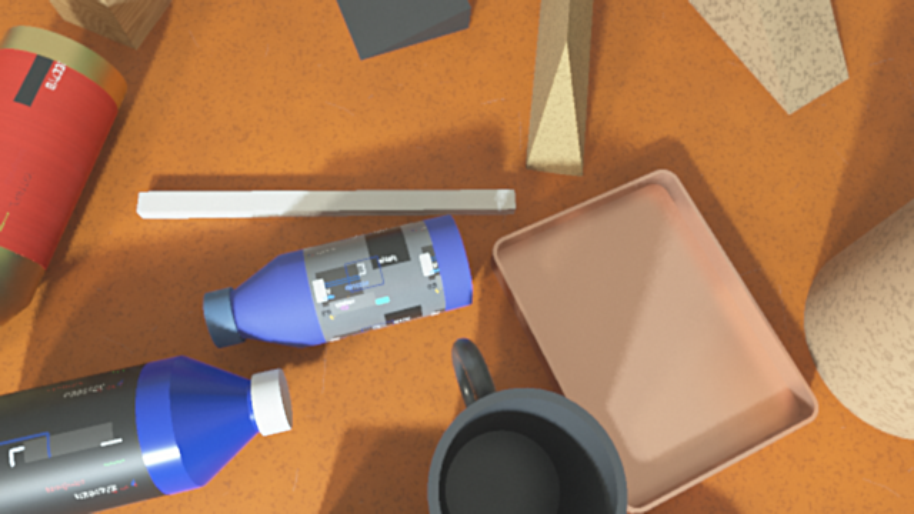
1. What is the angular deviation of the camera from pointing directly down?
19 deg
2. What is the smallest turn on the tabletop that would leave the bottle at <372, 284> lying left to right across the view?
16 deg
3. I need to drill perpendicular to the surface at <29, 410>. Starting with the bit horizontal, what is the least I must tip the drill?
60 deg
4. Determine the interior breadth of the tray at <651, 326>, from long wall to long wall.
4.7 inches
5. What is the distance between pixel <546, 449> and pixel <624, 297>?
3.9 inches
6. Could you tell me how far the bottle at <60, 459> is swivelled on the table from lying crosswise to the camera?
14 deg
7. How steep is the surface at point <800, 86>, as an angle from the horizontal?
34 deg
